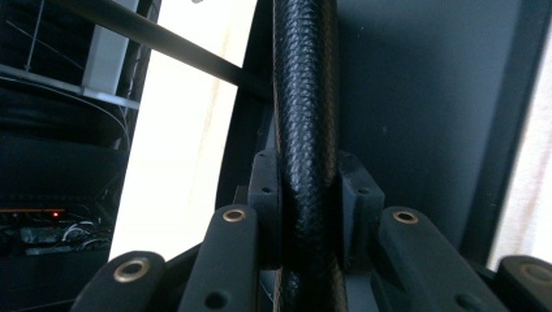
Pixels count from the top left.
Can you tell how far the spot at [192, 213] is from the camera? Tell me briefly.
In camera coordinates, the spot at [192, 213] has a depth of 26.5 cm.
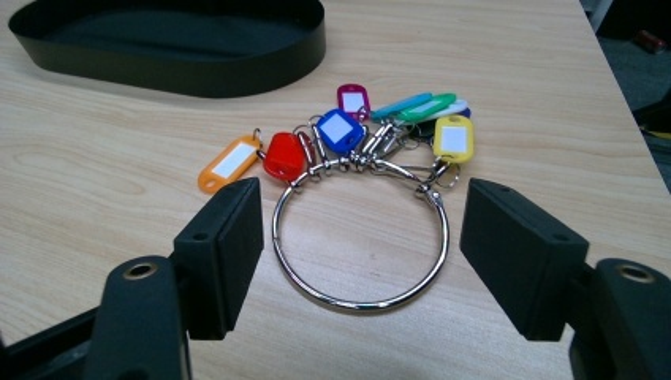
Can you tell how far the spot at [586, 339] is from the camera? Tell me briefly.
In camera coordinates, the spot at [586, 339] has a depth of 6.4 cm.
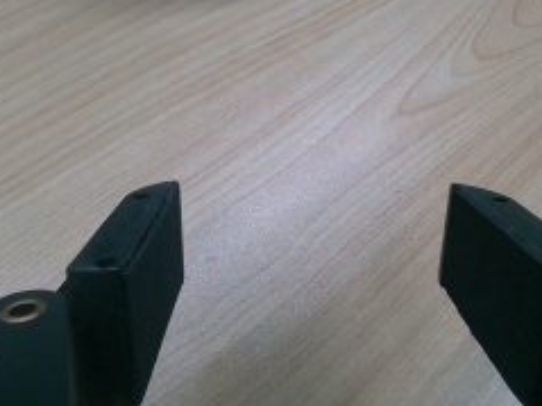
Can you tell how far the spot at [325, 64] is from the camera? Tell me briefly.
In camera coordinates, the spot at [325, 64] has a depth of 18.4 cm.
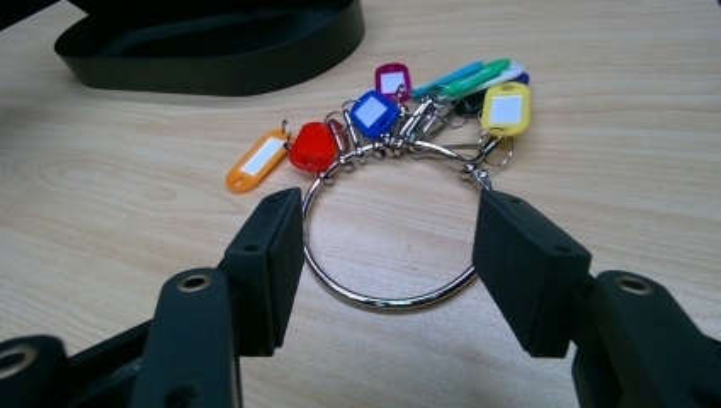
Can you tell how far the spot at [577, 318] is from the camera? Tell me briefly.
In camera coordinates, the spot at [577, 318] has a depth of 7.0 cm.
